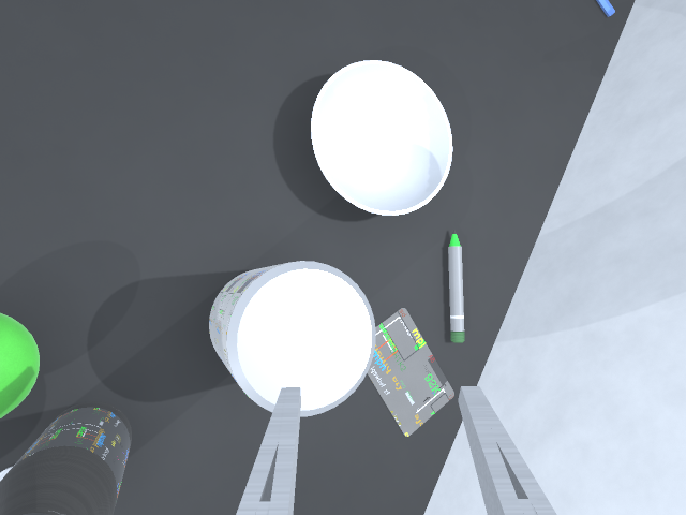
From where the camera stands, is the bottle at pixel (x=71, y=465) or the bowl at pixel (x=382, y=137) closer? The bottle.
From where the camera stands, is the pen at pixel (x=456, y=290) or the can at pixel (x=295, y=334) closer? The can.
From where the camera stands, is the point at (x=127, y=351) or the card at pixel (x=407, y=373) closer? The point at (x=127, y=351).
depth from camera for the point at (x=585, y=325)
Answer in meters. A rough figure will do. Approx. 0.72m.
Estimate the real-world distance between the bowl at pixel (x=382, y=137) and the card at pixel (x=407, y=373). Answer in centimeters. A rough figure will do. Approx. 19cm.
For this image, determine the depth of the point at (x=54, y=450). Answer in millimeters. Approx. 193mm.
